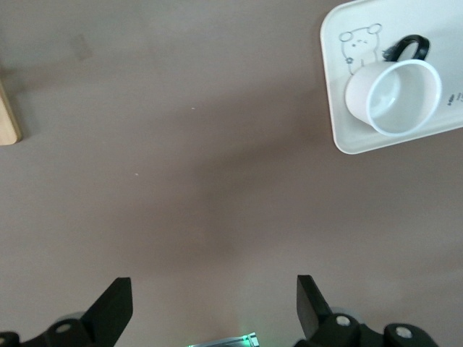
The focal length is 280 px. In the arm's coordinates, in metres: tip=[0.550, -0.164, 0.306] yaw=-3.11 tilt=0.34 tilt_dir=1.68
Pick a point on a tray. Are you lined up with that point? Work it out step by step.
Tray: pixel (341, 137)
Where the gripper would land: (221, 135)
Offset right in the image ≈ 0.194 m
Offset up in the image ≈ -0.008 m
Image right, in the arm's axes = (cos(yaw), sin(yaw)) = (cos(-3.11), sin(-3.11)) = (-1.000, -0.032)
Image up, in the arm's axes = (-sin(yaw), cos(yaw)) = (0.032, -1.000)
Move = offset right × image right + offset up × image up = 0.194 × (-1.000, -0.032) + (-0.008) × (0.032, -1.000) = (-0.194, 0.002) m
New position = tip + move = (0.550, -0.164) + (-0.194, 0.002) = (0.356, -0.162) m
Distance to move = √((-0.194)² + 0.002²) = 0.194 m
Lined up (within 0.02 m)? 0.194 ≥ 0.02, so no
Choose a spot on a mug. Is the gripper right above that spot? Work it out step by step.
Mug: pixel (395, 94)
Where the gripper would land: (221, 135)
Offset right in the image ≈ 0.273 m
Offset up in the image ≈ 0.058 m
Image right, in the arm's axes = (cos(yaw), sin(yaw)) = (cos(-3.11), sin(-3.11)) = (-1.000, -0.032)
Image up, in the arm's axes = (-sin(yaw), cos(yaw)) = (0.032, -1.000)
Move = offset right × image right + offset up × image up = 0.273 × (-1.000, -0.032) + 0.058 × (0.032, -1.000) = (-0.271, -0.067) m
New position = tip + move = (0.550, -0.164) + (-0.271, -0.067) = (0.279, -0.231) m
Distance to move = √((-0.271)² + (-0.067)²) = 0.279 m
Lined up (within 0.02 m)? 0.279 ≥ 0.02, so no
